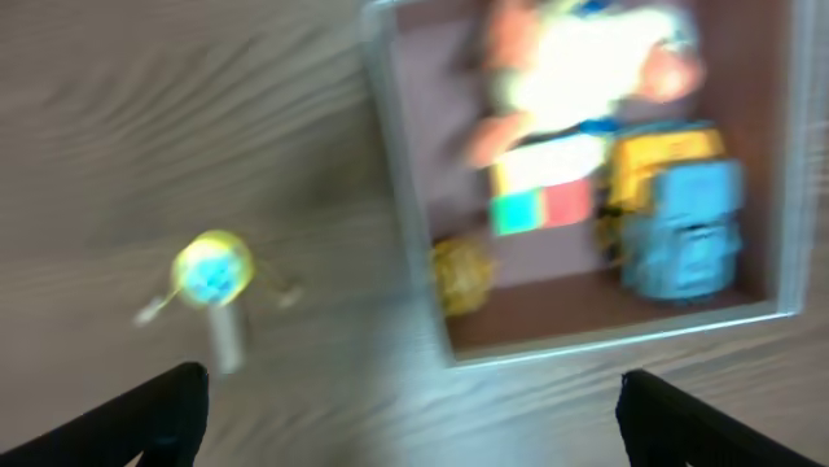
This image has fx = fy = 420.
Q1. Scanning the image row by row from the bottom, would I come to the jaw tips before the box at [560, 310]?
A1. Yes.

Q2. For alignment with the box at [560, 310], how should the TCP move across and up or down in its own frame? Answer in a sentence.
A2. You'd move 9.4 centimetres to the right and 9.1 centimetres down.

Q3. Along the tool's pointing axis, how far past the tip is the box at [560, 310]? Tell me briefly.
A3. 15.1 centimetres from the fingertips.

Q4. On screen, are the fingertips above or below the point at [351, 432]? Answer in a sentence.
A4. In the picture, the fingertips are above the point at [351, 432].

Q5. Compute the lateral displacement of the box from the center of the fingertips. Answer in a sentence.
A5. It comes to 9.4 centimetres to the right.

